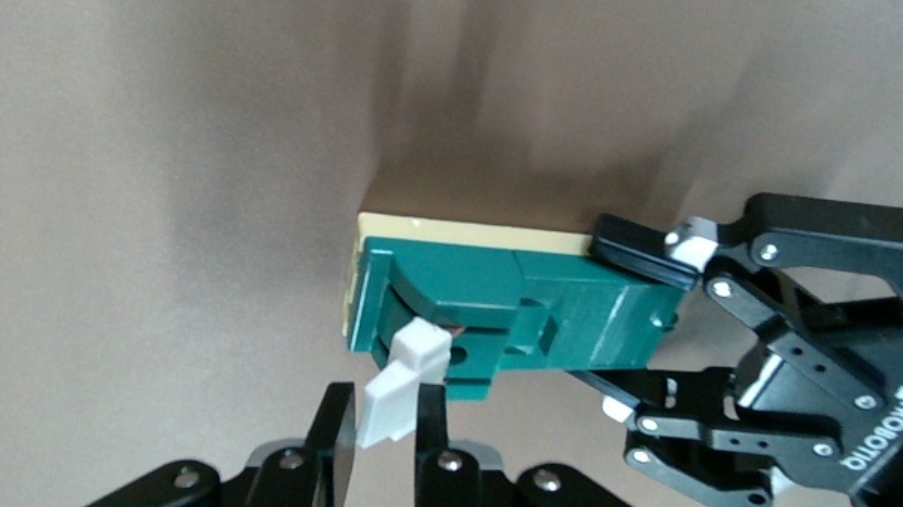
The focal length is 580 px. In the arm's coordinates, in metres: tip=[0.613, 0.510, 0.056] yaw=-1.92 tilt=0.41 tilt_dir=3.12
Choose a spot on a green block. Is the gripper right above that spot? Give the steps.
Green block: pixel (533, 310)
Where the gripper would land: (391, 419)
Offset right in the image ~ 0.047 m
Offset up in the image ~ 0.018 m
Image right, in the arm's axes = (cos(yaw), sin(yaw)) = (cos(-1.92), sin(-1.92)) = (-0.342, -0.940)
Image up, in the arm's axes = (-sin(yaw), cos(yaw)) = (0.940, -0.342)
Move = offset right * image right + offset up * image up = 0.047 * (-0.342, -0.940) + 0.018 * (0.940, -0.342) = (0.001, -0.050) m
Target = tip + move = (0.613, 0.510) + (0.001, -0.050) = (0.614, 0.460) m
Length of the move = sqrt(0.001**2 + (-0.050)**2) = 0.050 m
Lined up (within 0.02 m)? 0.050 >= 0.02, so no
